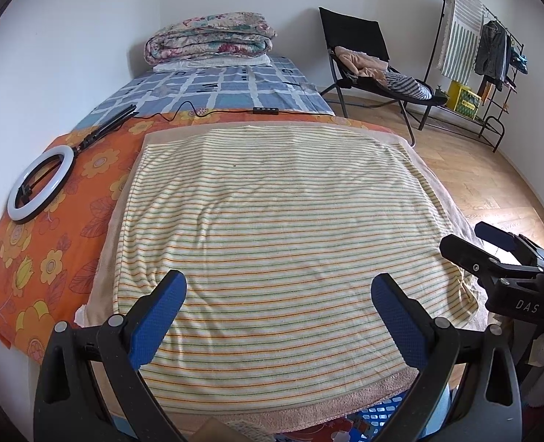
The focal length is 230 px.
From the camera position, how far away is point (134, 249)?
25.5cm

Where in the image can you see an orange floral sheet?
[56, 235]

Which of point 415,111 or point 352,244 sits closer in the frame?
point 352,244

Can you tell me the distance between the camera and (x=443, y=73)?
1.118 metres

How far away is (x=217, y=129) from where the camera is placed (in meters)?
0.430

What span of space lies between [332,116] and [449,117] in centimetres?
220.6

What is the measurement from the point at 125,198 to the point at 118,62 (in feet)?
3.559

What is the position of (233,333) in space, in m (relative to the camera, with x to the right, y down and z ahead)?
(-0.040, 0.117, 0.211)

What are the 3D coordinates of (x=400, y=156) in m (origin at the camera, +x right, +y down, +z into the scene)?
(0.309, -0.154, 0.465)

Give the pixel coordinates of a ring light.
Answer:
(40, 183)

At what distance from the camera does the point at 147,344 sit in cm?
7.0

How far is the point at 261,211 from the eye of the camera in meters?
0.315

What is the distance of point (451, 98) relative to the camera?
1.302 meters

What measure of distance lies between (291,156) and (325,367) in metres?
0.340

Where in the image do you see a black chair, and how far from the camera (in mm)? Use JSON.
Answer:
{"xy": [356, 33], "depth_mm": 1126}

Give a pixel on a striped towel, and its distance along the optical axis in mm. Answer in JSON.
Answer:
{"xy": [276, 213], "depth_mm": 315}

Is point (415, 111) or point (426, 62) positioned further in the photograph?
point (415, 111)

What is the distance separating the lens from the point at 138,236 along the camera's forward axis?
267 mm

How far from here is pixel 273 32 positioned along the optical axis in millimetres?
912

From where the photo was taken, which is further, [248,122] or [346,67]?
[346,67]

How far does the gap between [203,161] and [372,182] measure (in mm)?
303
